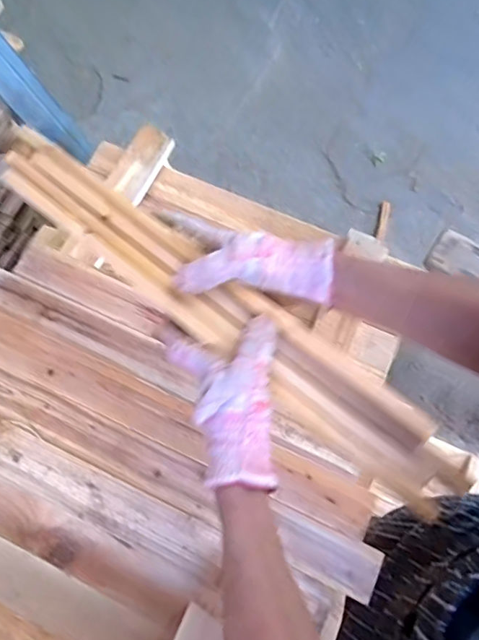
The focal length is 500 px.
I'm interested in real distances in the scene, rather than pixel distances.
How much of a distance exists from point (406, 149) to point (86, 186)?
2.020 meters

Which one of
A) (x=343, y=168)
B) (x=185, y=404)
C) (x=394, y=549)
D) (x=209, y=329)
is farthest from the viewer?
(x=343, y=168)

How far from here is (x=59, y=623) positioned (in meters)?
0.482

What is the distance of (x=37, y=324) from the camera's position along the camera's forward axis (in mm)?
579

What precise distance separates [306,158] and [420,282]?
188.3cm

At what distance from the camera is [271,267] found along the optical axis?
17.29 inches

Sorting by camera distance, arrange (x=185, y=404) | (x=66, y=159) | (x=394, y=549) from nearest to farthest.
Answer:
(x=66, y=159) < (x=185, y=404) < (x=394, y=549)

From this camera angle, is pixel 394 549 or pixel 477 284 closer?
pixel 477 284

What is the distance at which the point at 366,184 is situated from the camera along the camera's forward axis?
214.7 cm

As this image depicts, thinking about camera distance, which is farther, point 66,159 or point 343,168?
point 343,168

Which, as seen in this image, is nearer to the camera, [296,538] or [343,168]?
[296,538]

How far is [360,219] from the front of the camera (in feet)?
6.943

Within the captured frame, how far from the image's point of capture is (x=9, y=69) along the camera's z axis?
0.603 m

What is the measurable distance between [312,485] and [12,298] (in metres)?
0.408

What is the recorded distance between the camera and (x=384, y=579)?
2.109ft

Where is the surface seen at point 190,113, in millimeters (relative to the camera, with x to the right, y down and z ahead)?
(-226, -933, 2258)

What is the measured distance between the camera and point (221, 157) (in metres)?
2.198

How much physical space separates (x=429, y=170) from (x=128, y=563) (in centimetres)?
210.1

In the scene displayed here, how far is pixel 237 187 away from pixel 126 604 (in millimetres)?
1903

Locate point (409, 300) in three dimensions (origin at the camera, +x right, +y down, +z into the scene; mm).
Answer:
(141, -16, 430)

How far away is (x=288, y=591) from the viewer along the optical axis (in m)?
0.363

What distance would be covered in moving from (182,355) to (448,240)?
4.522ft

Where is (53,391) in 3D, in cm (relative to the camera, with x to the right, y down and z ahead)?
(-21.3, 8.2, 55.8)
